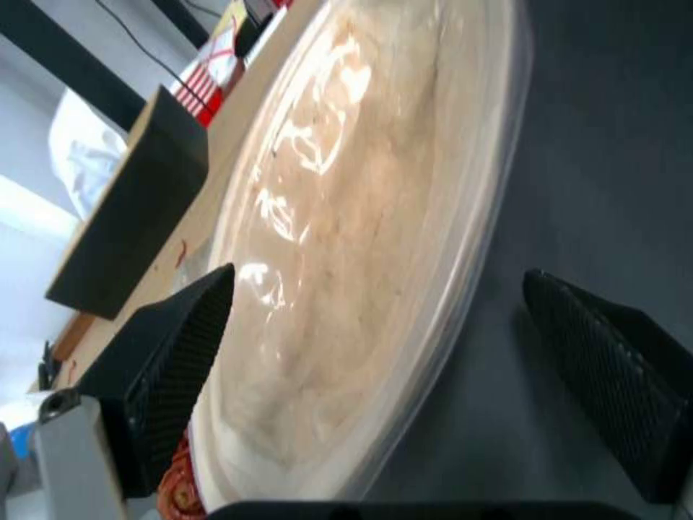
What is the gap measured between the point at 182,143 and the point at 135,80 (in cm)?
39.8

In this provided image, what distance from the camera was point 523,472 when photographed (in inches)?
4.86

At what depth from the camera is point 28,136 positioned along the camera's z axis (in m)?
0.53

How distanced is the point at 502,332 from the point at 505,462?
0.04 metres

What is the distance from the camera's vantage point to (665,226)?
120mm

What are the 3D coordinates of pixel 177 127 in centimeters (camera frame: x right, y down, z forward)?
(-20.7, -12.0, 42.3)

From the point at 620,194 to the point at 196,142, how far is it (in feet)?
1.45

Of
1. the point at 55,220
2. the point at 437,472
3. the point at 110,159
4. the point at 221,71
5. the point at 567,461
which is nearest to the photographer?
the point at 567,461

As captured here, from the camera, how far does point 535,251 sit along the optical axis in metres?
0.14

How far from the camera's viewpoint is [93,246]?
41.4 cm

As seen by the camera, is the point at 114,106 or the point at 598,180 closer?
the point at 598,180

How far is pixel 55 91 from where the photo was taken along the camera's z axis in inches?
23.71

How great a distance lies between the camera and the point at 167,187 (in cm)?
40.8

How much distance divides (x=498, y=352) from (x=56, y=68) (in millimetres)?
701

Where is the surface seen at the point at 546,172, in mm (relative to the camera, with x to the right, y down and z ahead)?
(87, -29, 153)

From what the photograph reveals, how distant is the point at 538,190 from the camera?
0.15 metres

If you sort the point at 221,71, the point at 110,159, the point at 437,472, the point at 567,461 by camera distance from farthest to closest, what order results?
the point at 221,71 → the point at 110,159 → the point at 437,472 → the point at 567,461

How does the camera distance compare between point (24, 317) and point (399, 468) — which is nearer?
point (399, 468)

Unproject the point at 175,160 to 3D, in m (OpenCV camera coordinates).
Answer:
(-0.201, -0.086, 0.406)

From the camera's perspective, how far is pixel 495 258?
0.15 meters

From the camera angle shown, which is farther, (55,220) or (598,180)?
(55,220)

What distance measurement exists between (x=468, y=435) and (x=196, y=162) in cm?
39.8

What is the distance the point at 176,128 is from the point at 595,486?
17.95 inches
